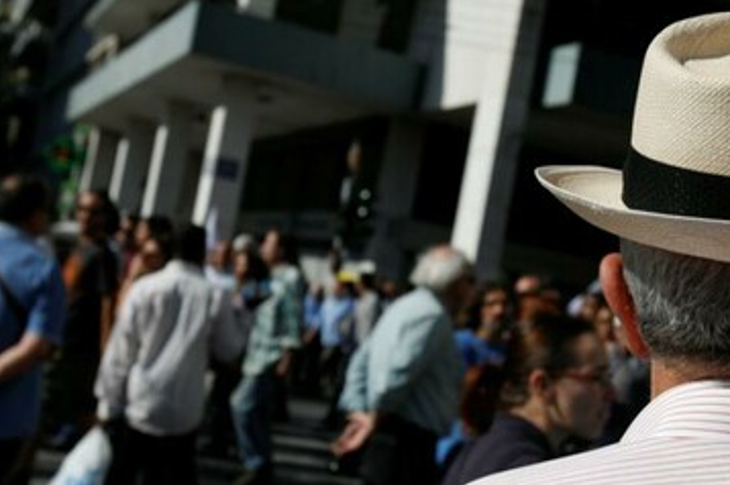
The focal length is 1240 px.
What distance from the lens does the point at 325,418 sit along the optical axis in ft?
48.9

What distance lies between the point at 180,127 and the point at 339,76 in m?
7.28

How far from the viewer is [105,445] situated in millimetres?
6480

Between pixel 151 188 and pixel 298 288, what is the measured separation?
1978 centimetres

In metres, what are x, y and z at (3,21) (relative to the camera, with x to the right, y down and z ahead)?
(-18.17, -11.13, 63.91)

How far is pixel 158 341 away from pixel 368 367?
1.14 meters

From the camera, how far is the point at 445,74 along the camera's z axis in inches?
912

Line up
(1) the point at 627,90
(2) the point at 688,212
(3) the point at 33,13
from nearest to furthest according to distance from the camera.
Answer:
(2) the point at 688,212, (1) the point at 627,90, (3) the point at 33,13

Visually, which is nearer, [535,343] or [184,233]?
[535,343]

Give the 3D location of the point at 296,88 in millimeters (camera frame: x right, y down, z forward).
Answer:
(-1320, -2994, 24277)

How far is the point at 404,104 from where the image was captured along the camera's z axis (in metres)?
24.2

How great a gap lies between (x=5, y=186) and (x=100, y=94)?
2879 cm

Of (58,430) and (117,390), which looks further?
(58,430)

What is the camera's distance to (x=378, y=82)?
23.8 metres

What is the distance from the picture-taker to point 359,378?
648 centimetres

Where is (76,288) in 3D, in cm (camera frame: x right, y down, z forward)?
(-200, 32, 877)

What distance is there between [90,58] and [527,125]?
82.6 ft

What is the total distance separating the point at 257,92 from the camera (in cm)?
2479

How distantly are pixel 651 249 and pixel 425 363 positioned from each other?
4436mm

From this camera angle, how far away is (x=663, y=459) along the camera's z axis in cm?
130

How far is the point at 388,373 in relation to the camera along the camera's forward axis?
19.2 feet

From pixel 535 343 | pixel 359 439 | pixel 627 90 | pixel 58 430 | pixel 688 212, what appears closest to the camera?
pixel 688 212

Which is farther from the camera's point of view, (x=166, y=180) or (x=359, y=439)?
(x=166, y=180)
